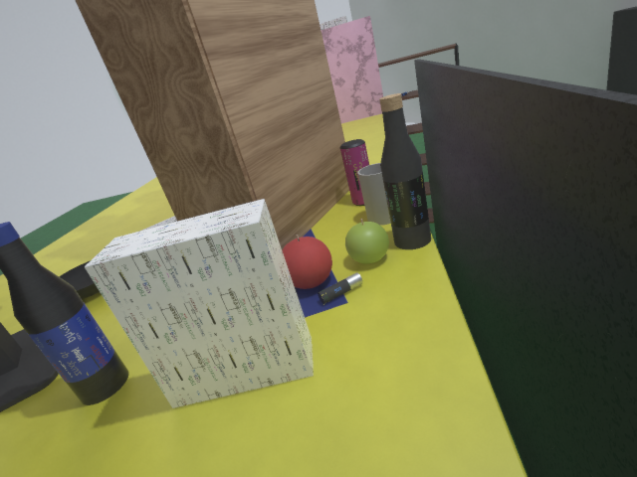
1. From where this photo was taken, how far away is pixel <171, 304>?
I'd estimate 34.6 centimeters.
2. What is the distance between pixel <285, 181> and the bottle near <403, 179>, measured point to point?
Estimated: 23.5 centimeters.
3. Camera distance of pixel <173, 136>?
Estimated at 61.2 centimeters.
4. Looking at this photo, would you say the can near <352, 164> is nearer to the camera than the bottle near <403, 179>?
No.
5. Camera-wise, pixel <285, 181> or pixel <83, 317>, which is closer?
Pretty sure it's pixel <83, 317>.
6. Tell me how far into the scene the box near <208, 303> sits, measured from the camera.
Roughly 34.8 centimeters from the viewpoint.
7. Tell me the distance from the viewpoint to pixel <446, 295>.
That's 45.9 centimeters.
